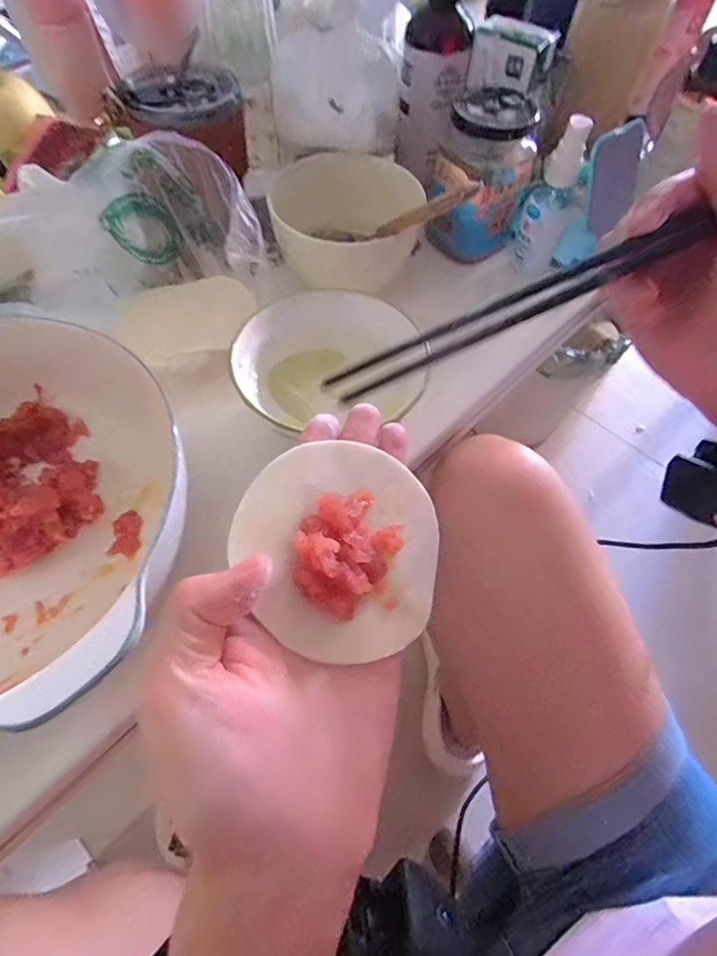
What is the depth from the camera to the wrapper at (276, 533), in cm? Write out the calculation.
Edge pixels: (333, 440), (333, 665)
Actual size across the line of sight ≈ 8.1 cm
Size in the image = 665 − 440 = 225 px
Focal length ≈ 490 px
Distance from the camera = focal length × actual size / size in the image = 490 × 8.1 / 225 = 17.6 cm
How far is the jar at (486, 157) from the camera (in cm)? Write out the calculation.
Edge pixels: (507, 88), (460, 263)
Actual size across the line of sight ≈ 15.0 cm
Size in the image = √((507 − 460)² + (263 − 88)²) = 181 px
Distance from the camera = focal length × actual size / size in the image = 490 × 15.0 / 181 = 40.6 cm
